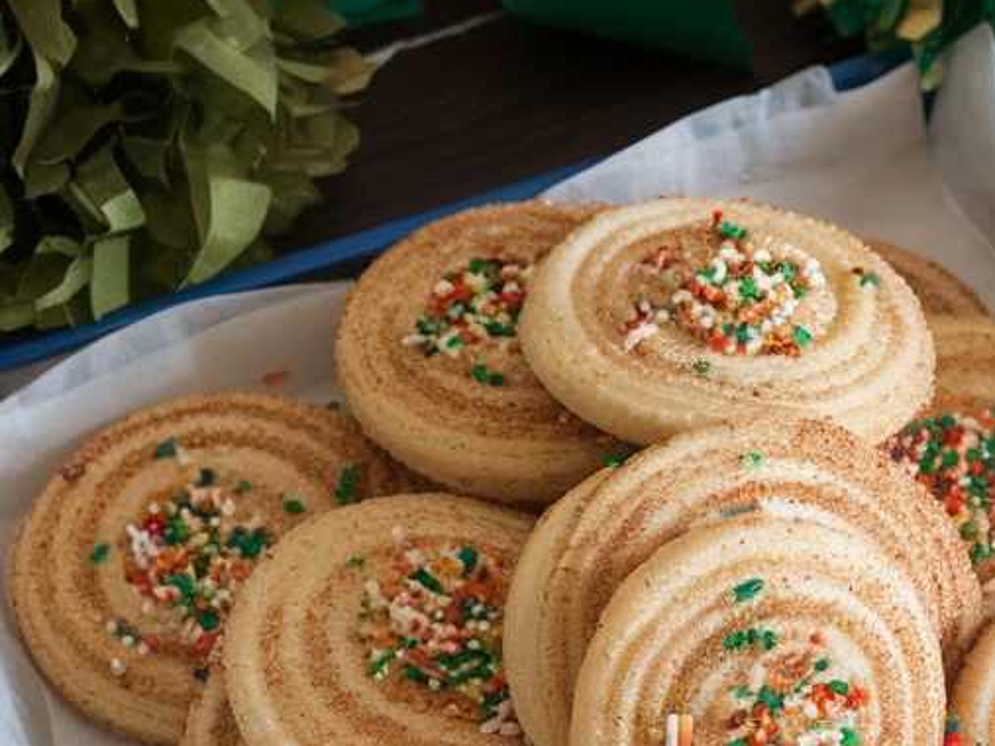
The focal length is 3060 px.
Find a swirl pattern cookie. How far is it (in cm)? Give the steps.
Position in the image: (687, 501)
Edge pixels: (519, 603), (905, 485)
Size in pixels = sqrt((905 - 519)**2 + (603 - 485)**2) = 404 px
Physical size ~ 7.0 cm
Distance from the camera = focal length * physical size / size in pixels = 3060 * 7.0 / 404 = 53.0 cm
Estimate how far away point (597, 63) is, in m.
0.63
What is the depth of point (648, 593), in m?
0.52
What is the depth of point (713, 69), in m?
0.63
